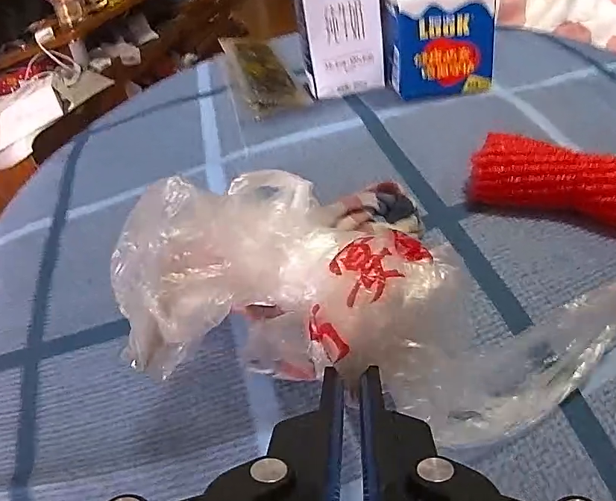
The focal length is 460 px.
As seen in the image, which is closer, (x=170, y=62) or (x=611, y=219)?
(x=611, y=219)

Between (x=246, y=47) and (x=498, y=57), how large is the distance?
8.55 inches

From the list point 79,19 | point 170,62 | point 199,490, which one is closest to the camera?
point 199,490

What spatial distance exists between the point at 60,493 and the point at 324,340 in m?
0.123

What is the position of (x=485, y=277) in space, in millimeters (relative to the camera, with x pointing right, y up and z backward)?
(77, -11, -189)

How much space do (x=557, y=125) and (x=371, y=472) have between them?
0.269 metres

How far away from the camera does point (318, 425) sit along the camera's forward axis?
0.311 feet

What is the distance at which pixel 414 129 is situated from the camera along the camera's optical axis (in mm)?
281

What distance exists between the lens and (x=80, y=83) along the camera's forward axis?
3.465 ft

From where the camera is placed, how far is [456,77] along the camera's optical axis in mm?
303

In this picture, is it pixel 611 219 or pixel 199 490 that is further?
pixel 611 219

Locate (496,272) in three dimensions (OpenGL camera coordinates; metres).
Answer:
(0.082, -0.009, -0.190)

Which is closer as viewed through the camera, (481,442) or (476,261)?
(481,442)

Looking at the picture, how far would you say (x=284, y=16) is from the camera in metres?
2.668

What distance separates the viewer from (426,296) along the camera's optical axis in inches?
4.74

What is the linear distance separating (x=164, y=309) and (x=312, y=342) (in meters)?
0.040

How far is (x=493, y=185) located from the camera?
8.30 inches

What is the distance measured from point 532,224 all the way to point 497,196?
22mm

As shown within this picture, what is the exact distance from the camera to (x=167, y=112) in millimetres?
344

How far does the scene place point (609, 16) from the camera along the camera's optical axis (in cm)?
57.2

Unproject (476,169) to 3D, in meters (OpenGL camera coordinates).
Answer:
(0.083, 0.040, -0.215)

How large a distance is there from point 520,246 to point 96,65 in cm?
129.4

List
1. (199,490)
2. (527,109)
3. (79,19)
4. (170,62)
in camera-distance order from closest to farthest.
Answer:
(199,490), (527,109), (79,19), (170,62)
